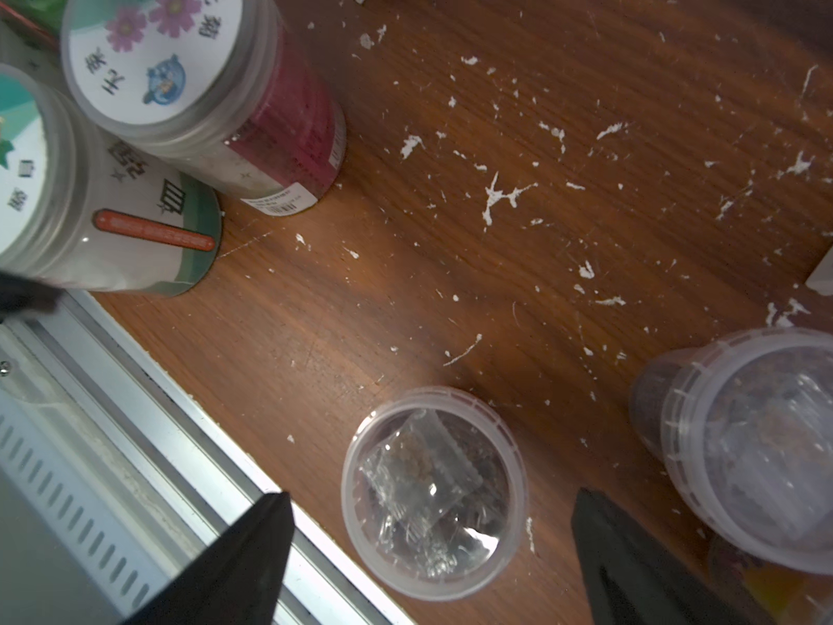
what sideways move puts the gripper in line with the lid seen at (148,53)? (in mm)
left 110
tell me up or down in the wrist image to point at the lid seen at (148,53)
up
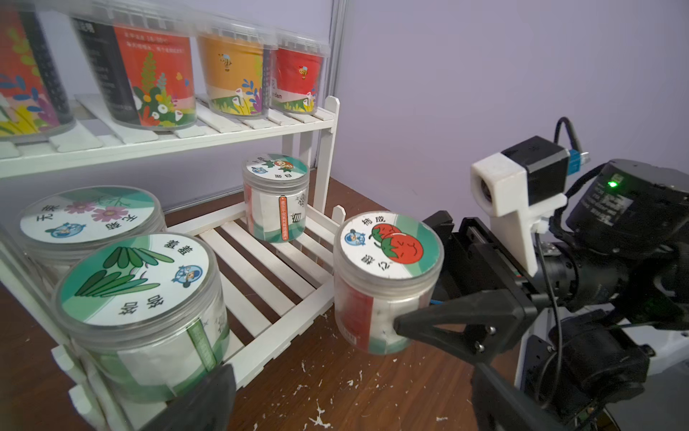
what sideways move puts the gripper in line with the pink-flower jar seen at (84,219)? (in mm)
left 192
tell me up or down in the wrist image to point at the pink-flower jar seen at (84,219)
up
